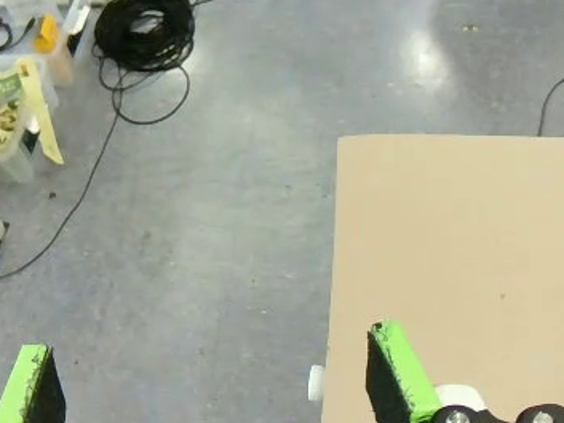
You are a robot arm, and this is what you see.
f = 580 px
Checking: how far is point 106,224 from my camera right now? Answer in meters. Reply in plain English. The depth is 1.51 metres.
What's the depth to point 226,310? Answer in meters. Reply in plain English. Point 226,310 sits about 1.38 metres away.
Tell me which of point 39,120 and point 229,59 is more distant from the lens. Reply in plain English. Probably point 229,59.
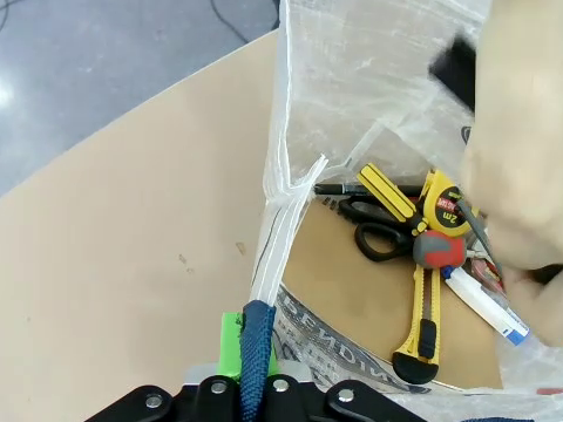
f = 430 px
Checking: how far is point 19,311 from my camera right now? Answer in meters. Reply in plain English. The depth is 0.40 metres.
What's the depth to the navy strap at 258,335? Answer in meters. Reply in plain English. The navy strap at 258,335 sits about 0.12 metres away.
